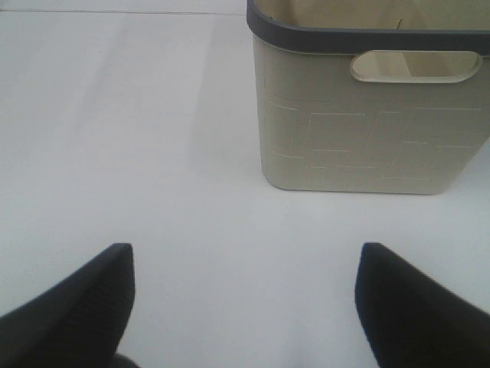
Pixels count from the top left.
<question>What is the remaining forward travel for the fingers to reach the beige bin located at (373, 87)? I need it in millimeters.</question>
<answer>203 millimeters.</answer>
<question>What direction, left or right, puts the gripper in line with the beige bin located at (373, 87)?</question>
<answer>Right.</answer>
